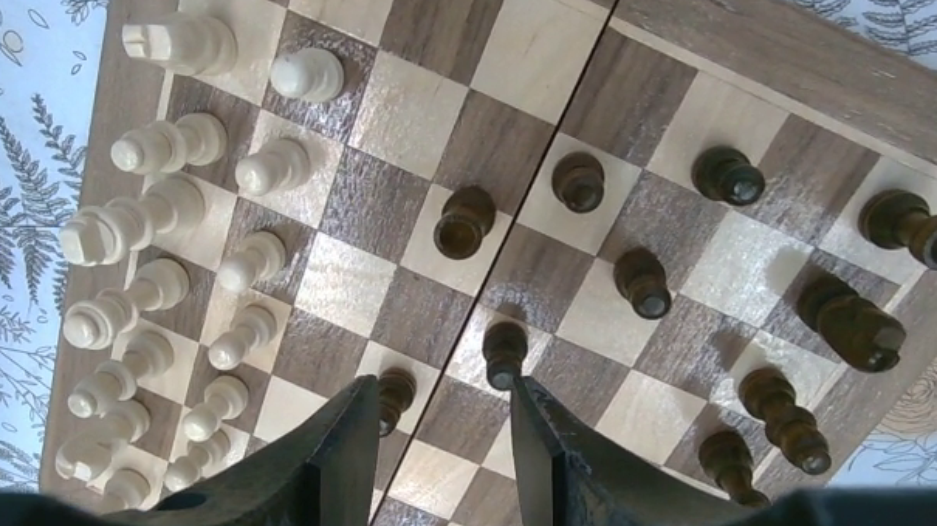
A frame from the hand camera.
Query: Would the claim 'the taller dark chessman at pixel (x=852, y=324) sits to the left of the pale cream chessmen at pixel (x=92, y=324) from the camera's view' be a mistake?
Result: yes
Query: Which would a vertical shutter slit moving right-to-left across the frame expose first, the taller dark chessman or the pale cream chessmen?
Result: the taller dark chessman
